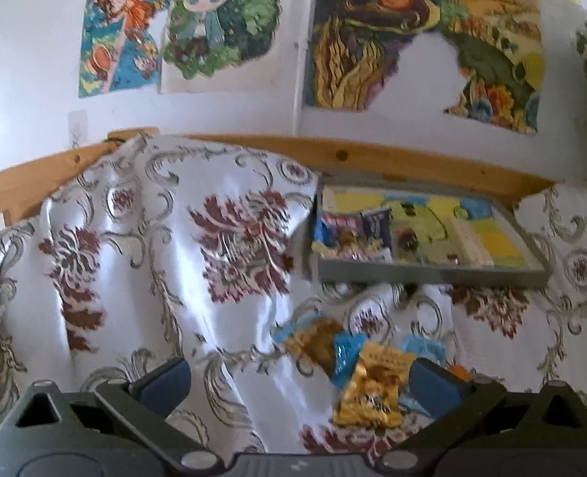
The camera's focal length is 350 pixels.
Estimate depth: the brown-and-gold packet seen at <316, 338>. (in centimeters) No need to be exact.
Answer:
That's 35 cm.
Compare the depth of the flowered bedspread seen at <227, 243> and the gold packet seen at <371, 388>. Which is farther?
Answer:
I think the flowered bedspread.
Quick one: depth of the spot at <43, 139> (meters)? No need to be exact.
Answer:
Maybe 0.73 m.
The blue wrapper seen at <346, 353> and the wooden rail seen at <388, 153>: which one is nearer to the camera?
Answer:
The blue wrapper is closer.
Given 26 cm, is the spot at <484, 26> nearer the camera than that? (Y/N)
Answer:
N
